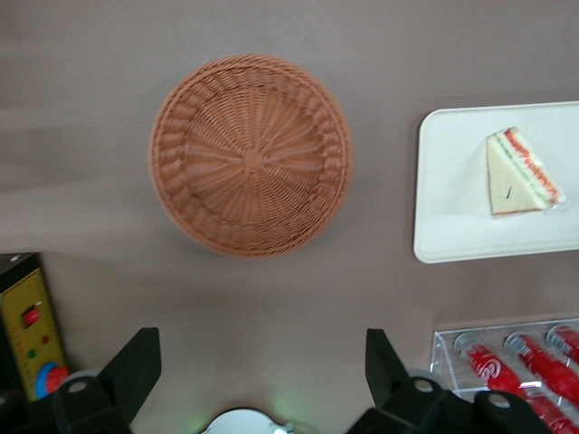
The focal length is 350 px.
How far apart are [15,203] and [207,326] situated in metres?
0.371

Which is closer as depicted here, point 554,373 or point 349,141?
point 349,141

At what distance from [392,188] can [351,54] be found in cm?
22.3

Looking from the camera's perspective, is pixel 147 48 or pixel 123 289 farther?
pixel 123 289

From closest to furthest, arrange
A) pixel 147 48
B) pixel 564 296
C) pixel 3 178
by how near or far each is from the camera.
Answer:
pixel 147 48 → pixel 3 178 → pixel 564 296

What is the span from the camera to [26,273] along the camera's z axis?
543 millimetres

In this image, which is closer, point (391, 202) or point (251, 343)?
point (391, 202)

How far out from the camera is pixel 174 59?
1.673 ft

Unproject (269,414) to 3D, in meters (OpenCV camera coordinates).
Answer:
(-0.047, 0.399, 0.722)

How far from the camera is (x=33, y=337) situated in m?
0.549

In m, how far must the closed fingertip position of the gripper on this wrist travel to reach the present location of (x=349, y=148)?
0.394

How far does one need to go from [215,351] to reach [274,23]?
0.570m

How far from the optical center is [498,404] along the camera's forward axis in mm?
93

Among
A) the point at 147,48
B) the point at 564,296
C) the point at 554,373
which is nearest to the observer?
the point at 147,48

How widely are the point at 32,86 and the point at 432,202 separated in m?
0.651

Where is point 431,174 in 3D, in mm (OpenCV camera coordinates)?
(237, -81, 592)

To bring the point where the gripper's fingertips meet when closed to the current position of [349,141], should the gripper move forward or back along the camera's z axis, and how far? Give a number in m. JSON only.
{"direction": "forward", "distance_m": 0.344}

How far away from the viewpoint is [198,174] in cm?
55.0

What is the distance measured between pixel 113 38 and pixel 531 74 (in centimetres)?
64.1

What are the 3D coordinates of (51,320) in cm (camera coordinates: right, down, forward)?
(-41.2, 16.9, 59.6)

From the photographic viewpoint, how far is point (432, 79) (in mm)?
548

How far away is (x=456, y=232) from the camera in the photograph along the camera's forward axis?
0.629m

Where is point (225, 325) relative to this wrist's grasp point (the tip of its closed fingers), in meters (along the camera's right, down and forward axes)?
(-0.111, 0.139, 0.485)

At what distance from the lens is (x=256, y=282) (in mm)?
628

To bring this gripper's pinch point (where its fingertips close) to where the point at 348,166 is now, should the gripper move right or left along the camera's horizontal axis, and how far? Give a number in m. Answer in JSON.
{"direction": "right", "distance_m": 0.096}

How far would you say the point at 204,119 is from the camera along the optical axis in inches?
20.72

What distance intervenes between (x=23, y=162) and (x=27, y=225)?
0.339 ft
